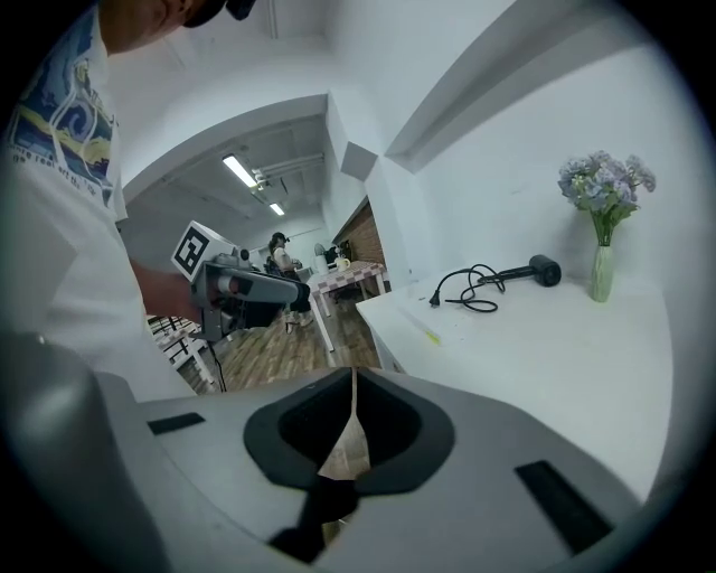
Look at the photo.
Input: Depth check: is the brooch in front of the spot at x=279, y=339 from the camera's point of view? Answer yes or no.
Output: Not in frame
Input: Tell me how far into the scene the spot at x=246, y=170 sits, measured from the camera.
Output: 2.52 m
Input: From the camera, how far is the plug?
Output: 0.41 m
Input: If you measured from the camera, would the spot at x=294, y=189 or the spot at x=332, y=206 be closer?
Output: The spot at x=332, y=206
